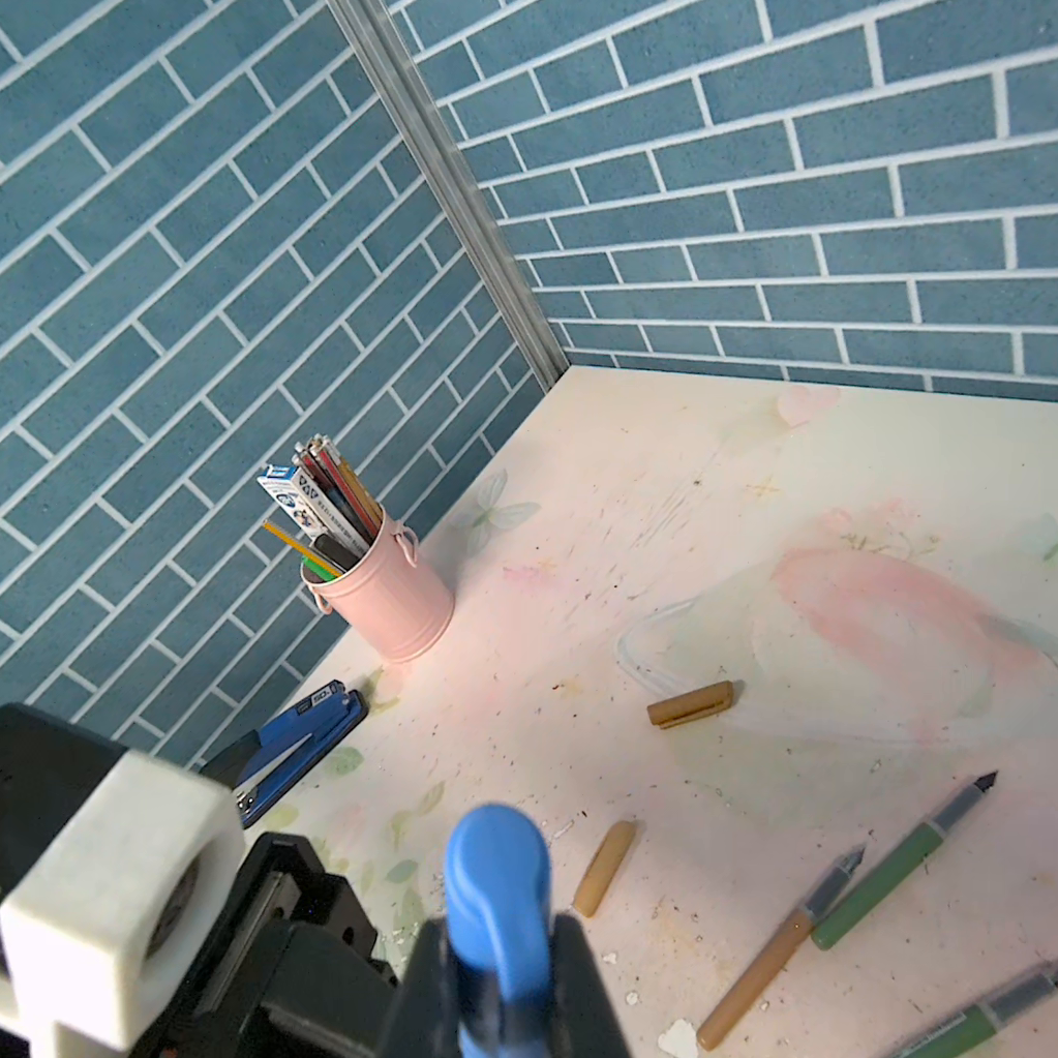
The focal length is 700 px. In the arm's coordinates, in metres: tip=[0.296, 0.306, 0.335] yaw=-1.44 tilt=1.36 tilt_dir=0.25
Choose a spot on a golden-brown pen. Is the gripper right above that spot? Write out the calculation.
Golden-brown pen: pixel (774, 963)
Spot straight below the gripper: below the image
Offset right in the image ≈ -0.012 m
Offset up in the image ≈ 0.103 m
Image right, in the arm's axes = (cos(yaw), sin(yaw)) = (cos(-1.44), sin(-1.44)) = (0.130, -0.991)
Image up, in the arm's axes = (-sin(yaw), cos(yaw)) = (0.991, 0.130)
Move = offset right × image right + offset up × image up = -0.012 × (0.130, -0.991) + 0.103 × (0.991, 0.130) = (0.101, 0.025) m
Target = tip + move = (0.296, 0.306) + (0.101, 0.025) = (0.397, 0.331) m
Distance to move = √(0.101² + 0.025²) = 0.104 m
Lined up (within 0.02 m)? 0.104 ≥ 0.02, so no
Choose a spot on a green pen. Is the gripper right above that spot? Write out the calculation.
Green pen: pixel (902, 862)
Spot straight below the gripper: below the image
Offset right in the image ≈ 0.062 m
Offset up in the image ≈ 0.135 m
Image right, in the arm's axes = (cos(yaw), sin(yaw)) = (cos(-1.44), sin(-1.44)) = (0.130, -0.991)
Image up, in the arm's axes = (-sin(yaw), cos(yaw)) = (0.991, 0.130)
Move = offset right × image right + offset up × image up = 0.062 × (0.130, -0.991) + 0.135 × (0.991, 0.130) = (0.142, -0.044) m
Target = tip + move = (0.296, 0.306) + (0.142, -0.044) = (0.438, 0.262) m
Distance to move = √(0.142² + (-0.044)²) = 0.149 m
Lined up (within 0.02 m)? 0.149 ≥ 0.02, so no
